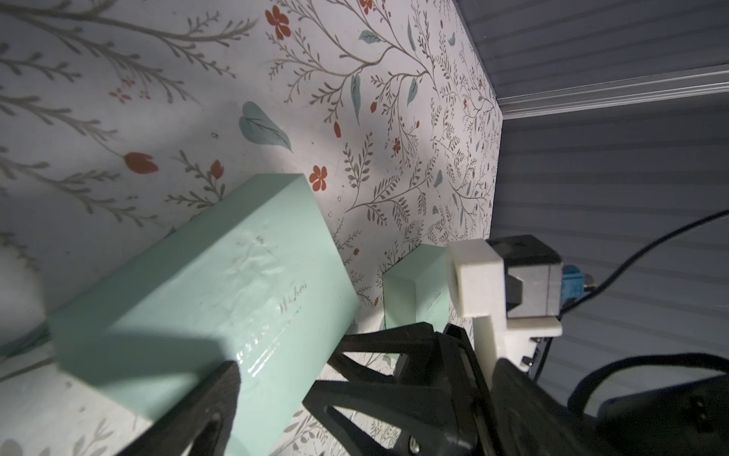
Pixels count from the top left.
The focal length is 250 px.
Please report the distance between the lens and the spot at pixel (x=407, y=165).
Answer: 26.8 cm
closest to cam between the spot at pixel (x=289, y=114) and the spot at pixel (x=183, y=163)?
Answer: The spot at pixel (x=183, y=163)
what is the distance from camera to the spot at pixel (x=574, y=33) minus the distance to the spot at pixel (x=300, y=290)
Answer: 29.9 cm
